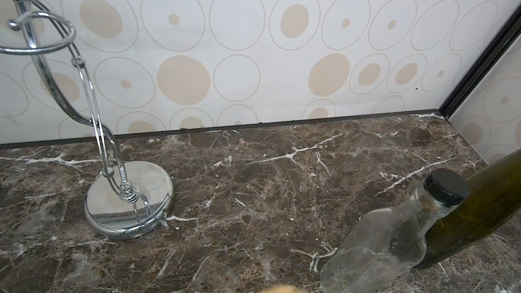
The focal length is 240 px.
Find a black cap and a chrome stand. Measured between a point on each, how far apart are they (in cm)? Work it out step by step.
Black cap: at (446, 185), depth ≈ 17.9 cm
Chrome stand: at (129, 197), depth ≈ 41.4 cm
Offset in the image plane ≈ 37.6 cm
Depth offset = 41.4 - 17.9 = 23.5 cm
Straight-line distance = √(offset in the image plane² + depth offset²) = √(37.6² + 23.5²) = 44.3 cm
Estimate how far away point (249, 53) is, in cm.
49.3
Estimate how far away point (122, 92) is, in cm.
48.9
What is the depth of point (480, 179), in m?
0.300
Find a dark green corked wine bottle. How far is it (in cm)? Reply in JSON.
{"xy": [505, 185], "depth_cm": 27.6}
